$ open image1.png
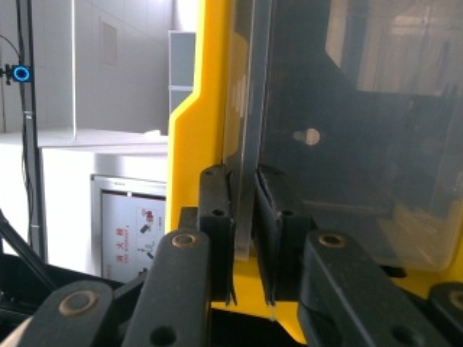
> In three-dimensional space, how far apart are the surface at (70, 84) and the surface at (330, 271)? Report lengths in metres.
The distance is about 2.18 metres.
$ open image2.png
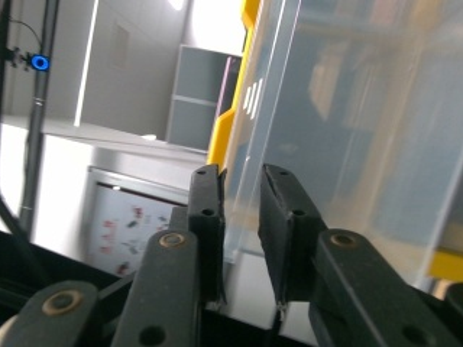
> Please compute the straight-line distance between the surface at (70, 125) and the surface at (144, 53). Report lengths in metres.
About 1.04 metres apart.
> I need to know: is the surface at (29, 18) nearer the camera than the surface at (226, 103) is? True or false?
True
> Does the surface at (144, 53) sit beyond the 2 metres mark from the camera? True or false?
True
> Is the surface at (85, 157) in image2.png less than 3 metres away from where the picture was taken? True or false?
True
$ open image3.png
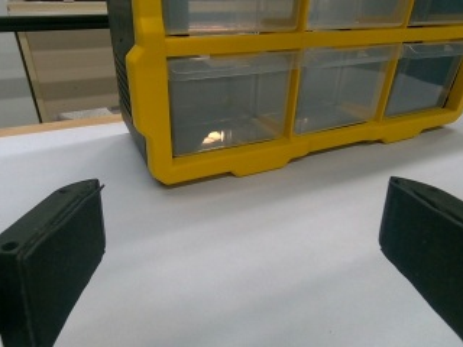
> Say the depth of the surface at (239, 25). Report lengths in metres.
Looks like 0.24 metres.
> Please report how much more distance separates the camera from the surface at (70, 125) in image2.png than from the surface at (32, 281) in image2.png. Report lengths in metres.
Around 0.63 metres, I think.
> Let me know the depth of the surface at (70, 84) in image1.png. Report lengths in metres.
1.89 metres, roughly.
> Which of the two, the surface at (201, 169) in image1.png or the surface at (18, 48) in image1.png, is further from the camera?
The surface at (18, 48) in image1.png, I'd say.
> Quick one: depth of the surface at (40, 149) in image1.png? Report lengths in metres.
It's roughly 1.46 metres from the lens.
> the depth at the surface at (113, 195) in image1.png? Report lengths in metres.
That's 1.41 metres.
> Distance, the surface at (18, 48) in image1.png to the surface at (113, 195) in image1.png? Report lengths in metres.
Close to 0.80 metres.
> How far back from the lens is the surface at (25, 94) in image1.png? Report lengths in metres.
1.36 metres or so.
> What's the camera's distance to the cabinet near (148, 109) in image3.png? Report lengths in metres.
Its depth is about 0.22 metres.
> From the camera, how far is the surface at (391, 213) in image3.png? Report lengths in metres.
I'd estimate 0.09 metres.
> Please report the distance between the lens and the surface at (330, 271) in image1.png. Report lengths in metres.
Depth: 0.06 metres.
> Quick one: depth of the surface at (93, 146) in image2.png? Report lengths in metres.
I'd estimate 1.49 metres.
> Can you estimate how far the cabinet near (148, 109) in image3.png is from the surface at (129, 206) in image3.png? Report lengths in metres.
It's about 0.08 metres.
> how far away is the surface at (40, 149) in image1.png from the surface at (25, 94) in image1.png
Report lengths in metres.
~0.26 metres
